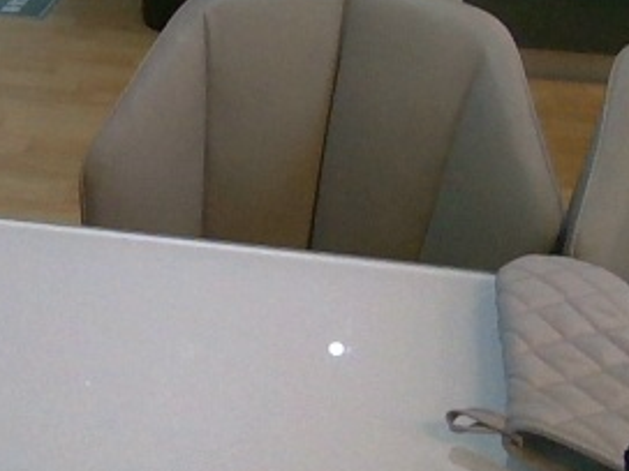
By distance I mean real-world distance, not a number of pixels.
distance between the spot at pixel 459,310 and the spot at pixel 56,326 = 32.2cm
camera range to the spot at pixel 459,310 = 77.3cm
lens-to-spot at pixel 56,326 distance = 68.7cm
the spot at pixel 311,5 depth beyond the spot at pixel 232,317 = 20.8cm
